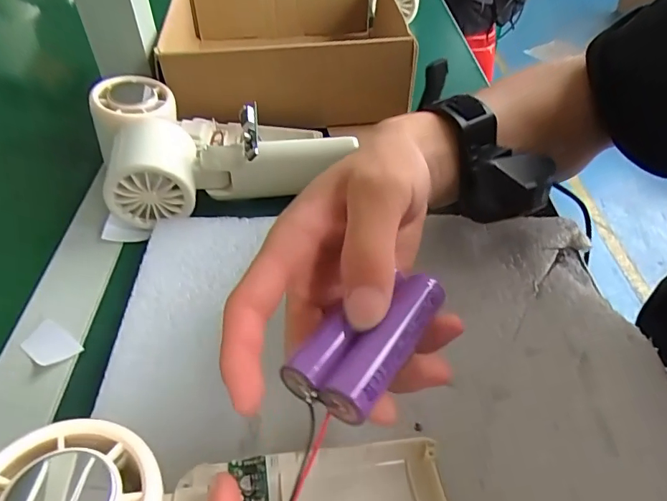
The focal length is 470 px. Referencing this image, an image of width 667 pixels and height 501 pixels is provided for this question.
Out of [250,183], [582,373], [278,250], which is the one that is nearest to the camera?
[278,250]

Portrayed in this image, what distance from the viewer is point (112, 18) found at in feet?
1.123

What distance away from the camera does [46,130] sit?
1.065m

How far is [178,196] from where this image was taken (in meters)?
0.304

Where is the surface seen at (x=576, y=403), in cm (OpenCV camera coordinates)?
(11.6, 7.3, 22.7)

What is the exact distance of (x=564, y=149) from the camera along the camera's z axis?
32.6 centimetres

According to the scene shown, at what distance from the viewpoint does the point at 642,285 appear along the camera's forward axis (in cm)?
126.0

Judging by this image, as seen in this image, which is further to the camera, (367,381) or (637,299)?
(637,299)

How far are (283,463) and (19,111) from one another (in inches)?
45.49

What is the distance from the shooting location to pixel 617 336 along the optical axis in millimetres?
254

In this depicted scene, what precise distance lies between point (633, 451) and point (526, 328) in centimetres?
7.2

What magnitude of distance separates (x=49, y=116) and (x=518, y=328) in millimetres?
1118

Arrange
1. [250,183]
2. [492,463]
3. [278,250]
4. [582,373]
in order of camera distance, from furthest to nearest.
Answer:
[250,183]
[582,373]
[492,463]
[278,250]

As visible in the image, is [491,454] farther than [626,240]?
No

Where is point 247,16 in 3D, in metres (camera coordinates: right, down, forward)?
(-0.112, -0.303, 0.612)

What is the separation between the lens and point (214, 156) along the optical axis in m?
0.302

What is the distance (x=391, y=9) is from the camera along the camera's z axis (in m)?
0.531

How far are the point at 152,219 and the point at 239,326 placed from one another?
0.567 feet

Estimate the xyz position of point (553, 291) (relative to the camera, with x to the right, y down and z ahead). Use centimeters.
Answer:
(12.8, 2.4, 27.6)

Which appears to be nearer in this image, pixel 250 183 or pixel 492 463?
pixel 492 463

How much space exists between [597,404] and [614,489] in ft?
0.128

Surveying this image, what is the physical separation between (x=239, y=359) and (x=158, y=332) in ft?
0.336

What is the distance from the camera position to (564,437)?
21.5cm
